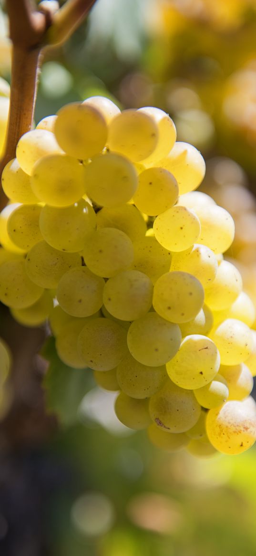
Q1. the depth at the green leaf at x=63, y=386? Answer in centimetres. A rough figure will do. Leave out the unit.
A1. 22

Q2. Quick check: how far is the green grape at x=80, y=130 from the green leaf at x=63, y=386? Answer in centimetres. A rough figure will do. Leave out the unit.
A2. 9

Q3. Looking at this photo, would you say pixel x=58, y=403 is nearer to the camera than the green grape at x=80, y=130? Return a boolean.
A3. False

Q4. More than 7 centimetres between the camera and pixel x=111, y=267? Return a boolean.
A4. True

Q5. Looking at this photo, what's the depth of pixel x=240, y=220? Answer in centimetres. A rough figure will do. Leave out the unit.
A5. 28

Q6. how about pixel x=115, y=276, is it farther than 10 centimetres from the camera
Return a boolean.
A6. True

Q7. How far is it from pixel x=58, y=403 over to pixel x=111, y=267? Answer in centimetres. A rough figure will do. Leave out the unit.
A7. 8

